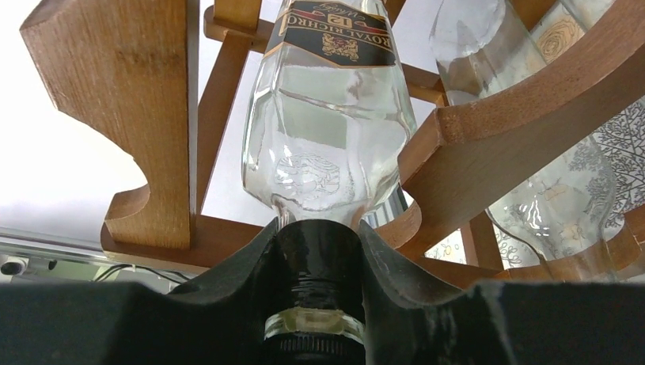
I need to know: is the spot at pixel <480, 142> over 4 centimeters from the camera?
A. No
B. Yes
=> B. Yes
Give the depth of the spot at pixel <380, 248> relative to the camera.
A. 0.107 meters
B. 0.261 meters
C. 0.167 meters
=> A. 0.107 meters
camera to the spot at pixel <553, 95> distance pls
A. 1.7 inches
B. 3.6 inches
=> B. 3.6 inches
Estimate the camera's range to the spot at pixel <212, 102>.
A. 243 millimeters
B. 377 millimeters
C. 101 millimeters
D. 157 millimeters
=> A. 243 millimeters
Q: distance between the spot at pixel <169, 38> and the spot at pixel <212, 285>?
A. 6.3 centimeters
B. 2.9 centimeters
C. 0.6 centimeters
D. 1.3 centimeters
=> A. 6.3 centimeters
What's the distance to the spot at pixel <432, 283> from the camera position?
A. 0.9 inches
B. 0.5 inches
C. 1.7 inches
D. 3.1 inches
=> D. 3.1 inches
